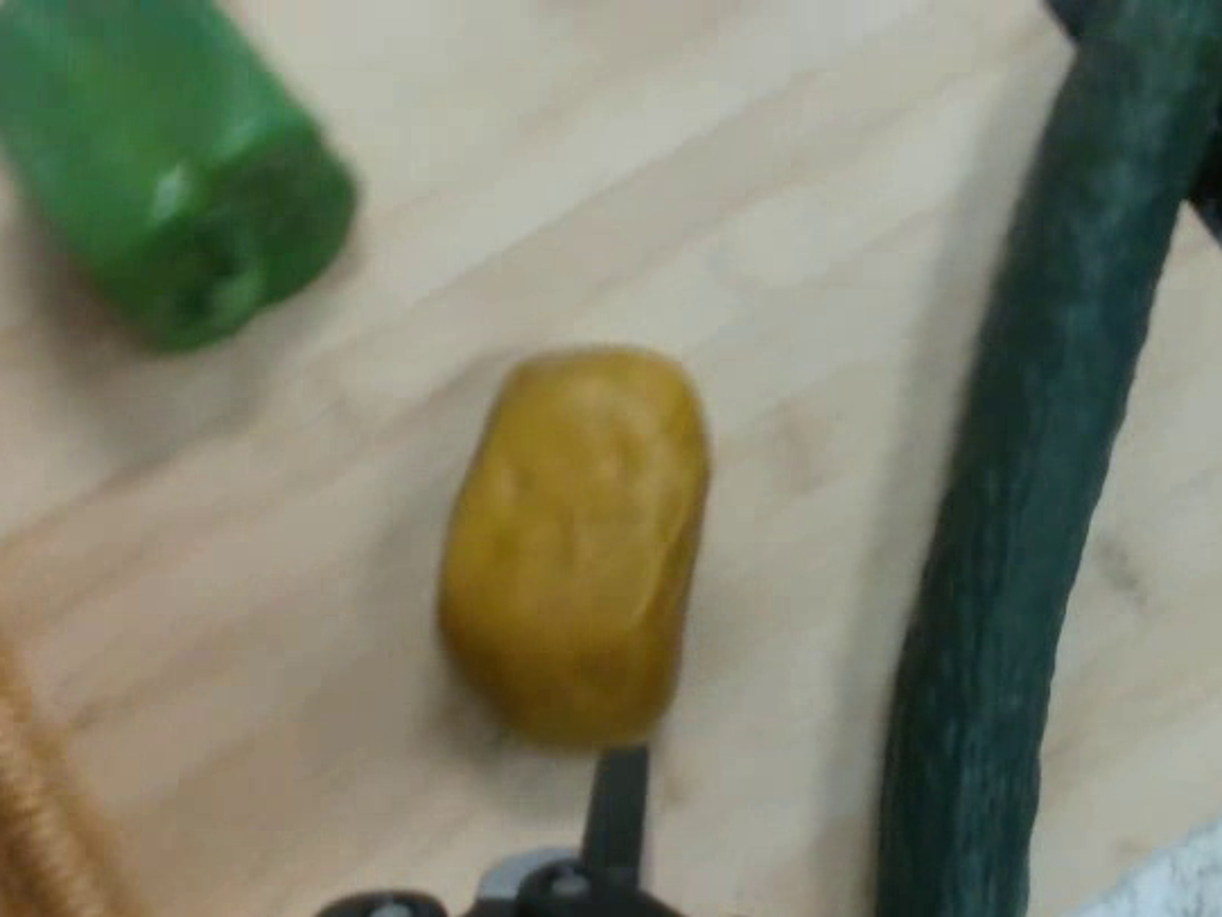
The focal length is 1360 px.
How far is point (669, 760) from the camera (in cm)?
33.4
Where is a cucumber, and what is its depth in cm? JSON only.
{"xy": [1035, 520], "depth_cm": 31.1}
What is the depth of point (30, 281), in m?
0.352
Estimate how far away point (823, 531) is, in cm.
34.6
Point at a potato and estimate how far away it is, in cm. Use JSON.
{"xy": [572, 543], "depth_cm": 29.3}
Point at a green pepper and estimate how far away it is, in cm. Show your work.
Pixel: (163, 170)
Endpoints: (50, 227), (261, 58)
Size in pixels = √((261 − 50)² + (227 − 58)²) = 270 px
True size ≈ 5.8 cm
Depth = focal length × true size ÷ size in pixels = 1360 × 5.8 ÷ 270 = 29.2 cm
